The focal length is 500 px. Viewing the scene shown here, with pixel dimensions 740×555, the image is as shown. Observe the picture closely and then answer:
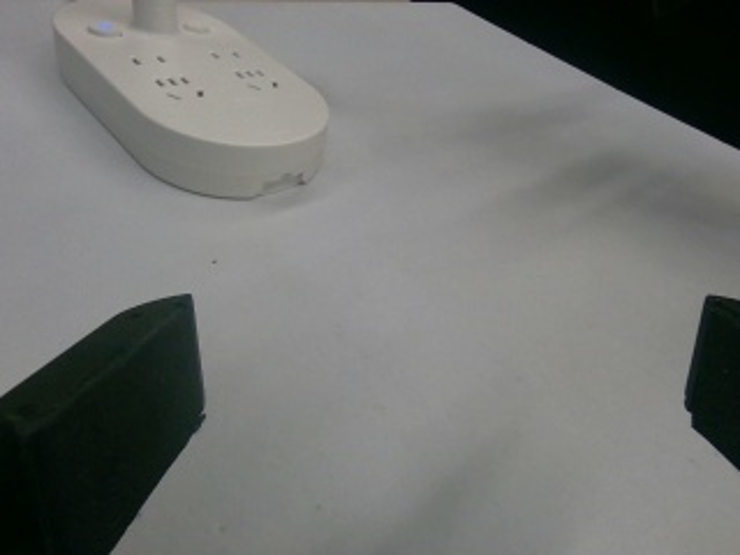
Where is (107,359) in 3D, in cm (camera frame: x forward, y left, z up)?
(7.0, 3.5, -1.1)

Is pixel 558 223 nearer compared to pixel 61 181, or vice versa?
pixel 61 181

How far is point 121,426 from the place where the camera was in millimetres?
70

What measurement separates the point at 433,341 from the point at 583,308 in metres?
0.091

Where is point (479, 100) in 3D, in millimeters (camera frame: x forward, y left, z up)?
(415, -92, 148)

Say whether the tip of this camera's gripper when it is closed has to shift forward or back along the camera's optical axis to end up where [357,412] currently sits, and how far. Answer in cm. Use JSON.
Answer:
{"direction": "forward", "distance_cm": 6.3}

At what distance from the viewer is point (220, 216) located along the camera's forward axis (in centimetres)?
23.5

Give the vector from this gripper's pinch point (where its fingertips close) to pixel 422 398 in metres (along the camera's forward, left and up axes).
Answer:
(0.073, -0.003, -0.038)

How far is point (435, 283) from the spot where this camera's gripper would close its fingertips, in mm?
124

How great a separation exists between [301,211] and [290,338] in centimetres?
8.1

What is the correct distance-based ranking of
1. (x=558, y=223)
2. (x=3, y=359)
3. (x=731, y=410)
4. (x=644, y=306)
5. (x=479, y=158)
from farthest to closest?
(x=479, y=158) → (x=558, y=223) → (x=644, y=306) → (x=3, y=359) → (x=731, y=410)

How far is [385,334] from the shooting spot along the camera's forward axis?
205mm

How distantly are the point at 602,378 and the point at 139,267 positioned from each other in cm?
19.8

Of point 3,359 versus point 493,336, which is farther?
point 493,336

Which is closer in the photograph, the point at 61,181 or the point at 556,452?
the point at 556,452

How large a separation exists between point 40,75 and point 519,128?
0.318 m

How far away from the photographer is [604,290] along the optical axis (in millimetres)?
263

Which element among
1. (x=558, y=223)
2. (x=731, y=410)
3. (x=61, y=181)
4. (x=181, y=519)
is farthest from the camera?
(x=558, y=223)

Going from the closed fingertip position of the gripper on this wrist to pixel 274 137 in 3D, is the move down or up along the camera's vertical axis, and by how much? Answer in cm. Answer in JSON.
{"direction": "up", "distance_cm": 7.3}

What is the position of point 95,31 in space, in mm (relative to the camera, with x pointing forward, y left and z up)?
(271, 144, 130)

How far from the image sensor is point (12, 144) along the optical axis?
237mm

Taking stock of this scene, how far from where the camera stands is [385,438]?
170 mm

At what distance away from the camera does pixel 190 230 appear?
0.732ft

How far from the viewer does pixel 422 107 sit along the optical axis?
1.230 feet

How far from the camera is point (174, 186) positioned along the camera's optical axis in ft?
0.792

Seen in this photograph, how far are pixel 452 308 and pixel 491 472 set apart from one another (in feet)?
0.252

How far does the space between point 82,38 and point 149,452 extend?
0.267 m
